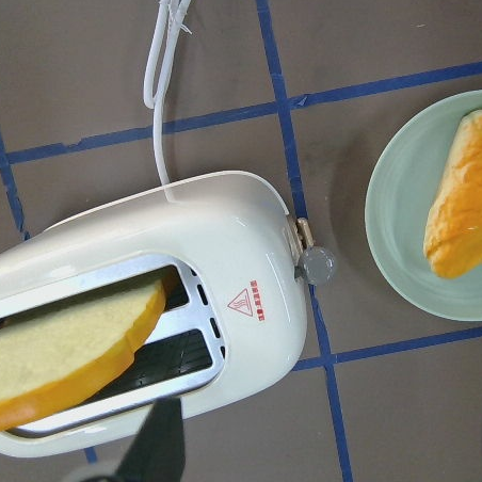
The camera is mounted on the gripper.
Need to align with the toaster at 237,248: what's my horizontal and vertical correction, in inches?
Answer: It needs 1.7 inches left and 1.4 inches up.
How far is the toaster at 237,248 in front of your fingers, counting only the direction they point, in inches?
Answer: The toaster at 237,248 is 4.9 inches ahead.
